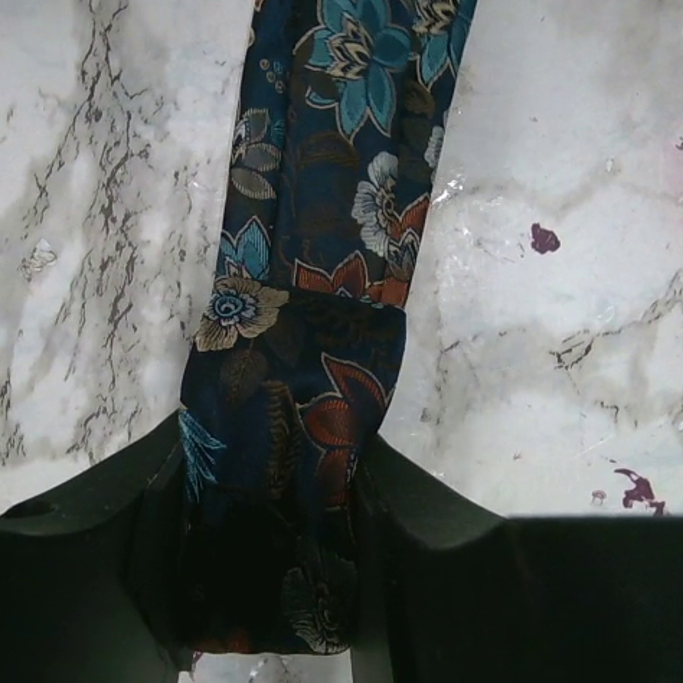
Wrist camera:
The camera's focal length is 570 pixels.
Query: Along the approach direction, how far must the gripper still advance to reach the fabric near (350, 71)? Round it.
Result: About 6 cm.
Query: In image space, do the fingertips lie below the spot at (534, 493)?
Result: No.
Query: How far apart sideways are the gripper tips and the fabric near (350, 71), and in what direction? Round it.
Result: Best guess: 2 cm right.
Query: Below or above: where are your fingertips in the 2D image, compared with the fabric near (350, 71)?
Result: The fingertips appear below the fabric near (350, 71) in the 2D image.
